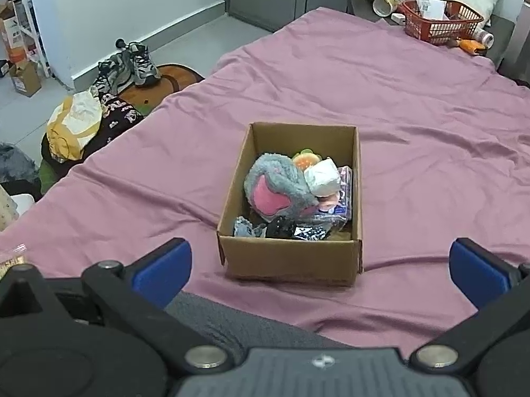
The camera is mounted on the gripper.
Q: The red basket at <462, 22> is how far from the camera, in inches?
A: I'd say 36.3 in.
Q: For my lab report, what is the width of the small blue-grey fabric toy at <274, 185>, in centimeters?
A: Best guess: 7.6 cm.
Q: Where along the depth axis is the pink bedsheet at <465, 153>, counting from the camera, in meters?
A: It's roughly 0.629 m from the lens.
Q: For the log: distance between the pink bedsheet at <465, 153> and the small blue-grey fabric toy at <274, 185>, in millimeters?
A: They're about 346 mm apart.
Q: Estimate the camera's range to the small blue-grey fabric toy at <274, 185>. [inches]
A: Close to 17.7 in.
